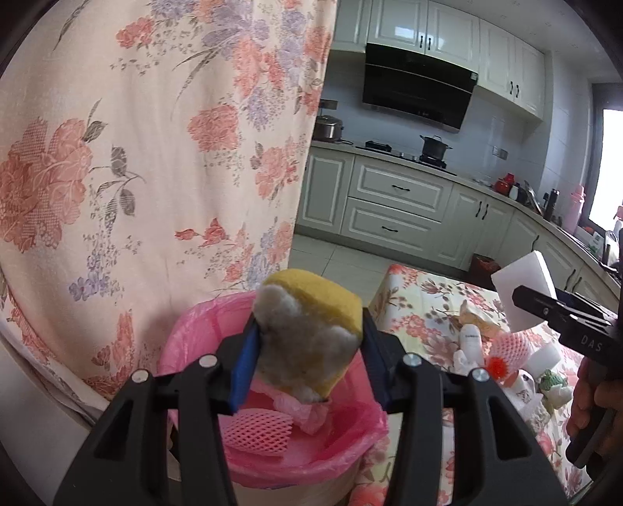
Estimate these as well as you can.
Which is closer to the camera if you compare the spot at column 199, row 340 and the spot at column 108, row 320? The spot at column 108, row 320
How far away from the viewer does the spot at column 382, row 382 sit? 0.07 m
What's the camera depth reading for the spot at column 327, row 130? 1.67 m
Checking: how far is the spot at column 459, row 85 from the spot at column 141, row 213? 2.16 m
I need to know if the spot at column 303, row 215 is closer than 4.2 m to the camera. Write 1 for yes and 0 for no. 1
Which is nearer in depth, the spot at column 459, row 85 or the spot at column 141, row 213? The spot at column 141, row 213
